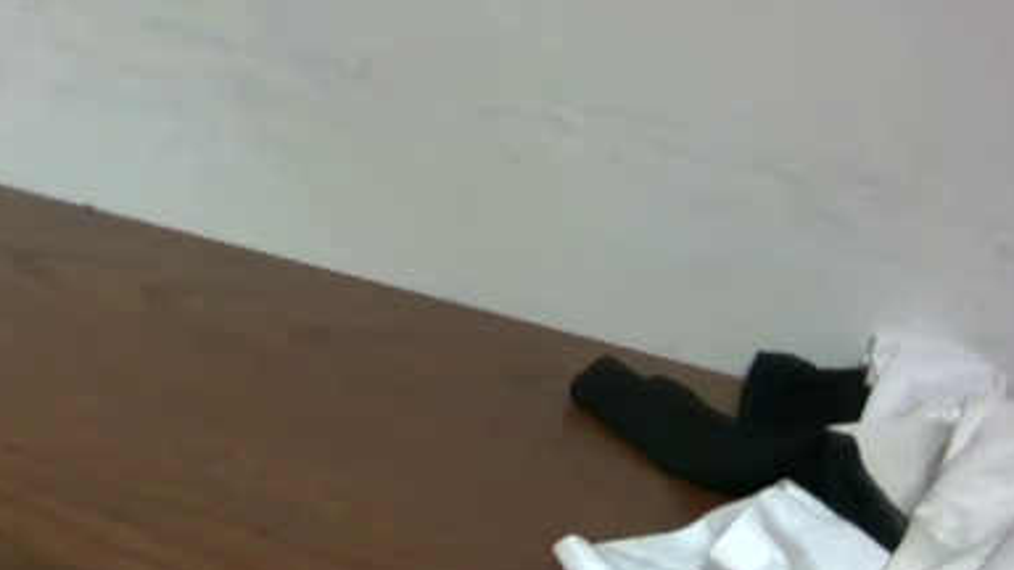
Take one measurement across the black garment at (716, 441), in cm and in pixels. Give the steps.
Real size ≈ 17.4 cm
Edges: (571, 394), (883, 496)
Size in pixels = √((883 - 571)² + (496 - 394)²) = 328 px
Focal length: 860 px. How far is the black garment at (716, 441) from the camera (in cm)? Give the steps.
Distance from the camera = focal length × real size / size in pixels = 860 × 17.4 / 328 = 45.6 cm
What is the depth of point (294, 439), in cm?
43.3
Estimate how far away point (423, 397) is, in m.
0.50
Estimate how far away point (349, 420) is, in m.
0.46
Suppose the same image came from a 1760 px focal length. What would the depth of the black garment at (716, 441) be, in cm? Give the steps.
Distance from the camera = focal length × real size / size in pixels = 1760 × 17.4 / 328 = 93.4 cm
